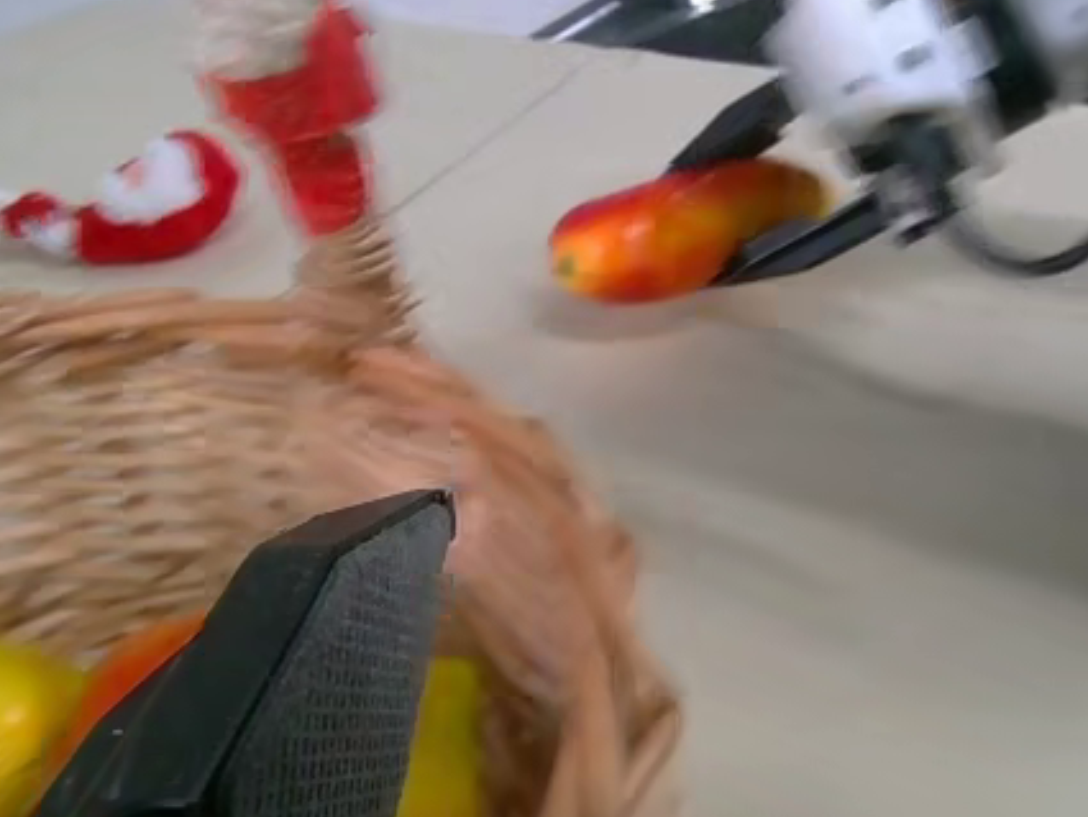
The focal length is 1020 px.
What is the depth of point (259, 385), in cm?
20.1
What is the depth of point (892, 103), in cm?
29.6
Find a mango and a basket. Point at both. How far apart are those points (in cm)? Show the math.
Mango: at (674, 231), depth ≈ 35.4 cm
Basket: at (188, 426), depth ≈ 21.1 cm
Gap across the image ≈ 12.2 cm
Depth gap = 35.4 - 21.1 = 14.3 cm
Total distance = √(gap across the image² + depth gap²) = √(12.2² + 14.3²) = 18.8 cm
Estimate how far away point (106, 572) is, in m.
0.231
